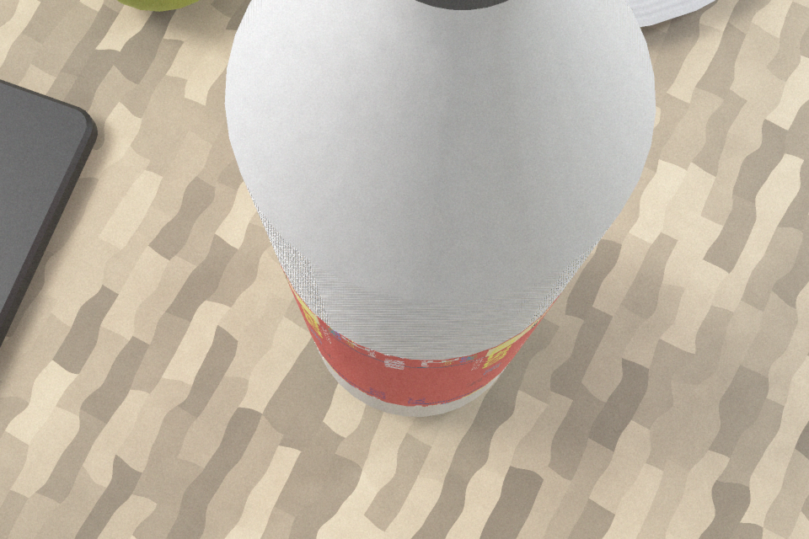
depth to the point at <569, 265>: 8.3 in
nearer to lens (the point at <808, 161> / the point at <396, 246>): the point at <396, 246>
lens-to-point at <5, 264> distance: 16.9 in
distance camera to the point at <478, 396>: 16.8 in
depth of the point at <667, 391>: 17.0 in
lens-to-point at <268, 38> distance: 7.5 in
